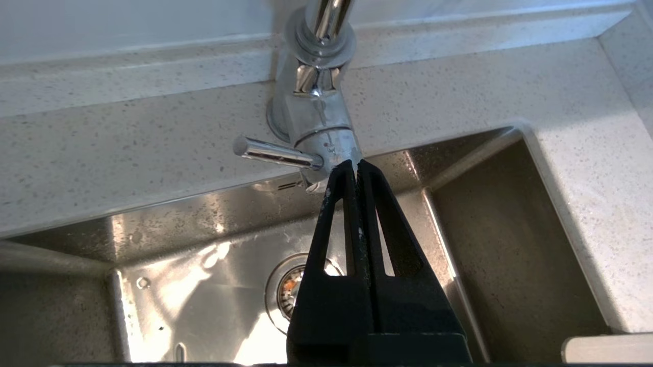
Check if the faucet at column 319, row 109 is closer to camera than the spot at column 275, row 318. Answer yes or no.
Yes.
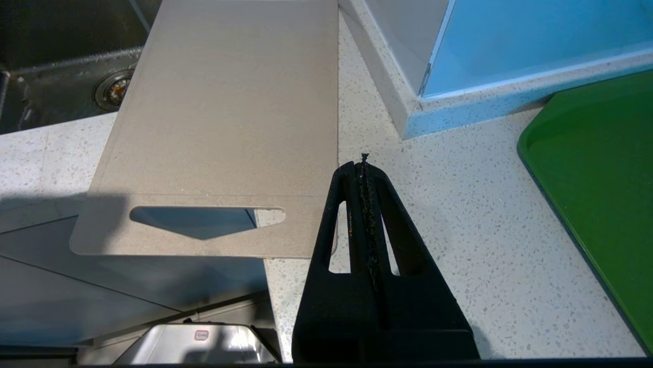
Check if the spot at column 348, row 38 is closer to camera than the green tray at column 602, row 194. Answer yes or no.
No.
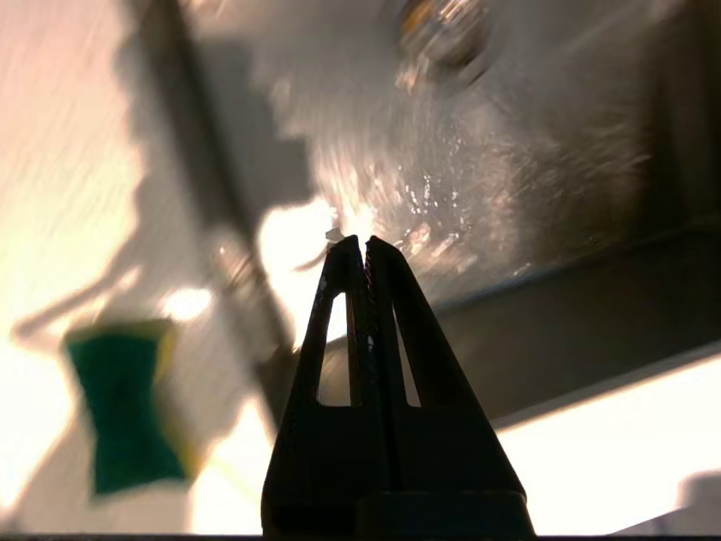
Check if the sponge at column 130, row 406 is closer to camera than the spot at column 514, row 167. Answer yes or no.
Yes.
